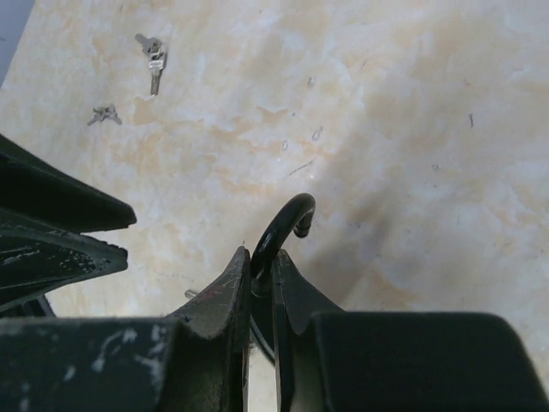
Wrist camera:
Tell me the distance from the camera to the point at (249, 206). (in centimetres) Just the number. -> 25.1
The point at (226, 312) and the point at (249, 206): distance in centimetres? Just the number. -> 17.4
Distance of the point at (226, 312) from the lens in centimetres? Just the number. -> 7.9
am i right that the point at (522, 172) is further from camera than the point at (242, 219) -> no
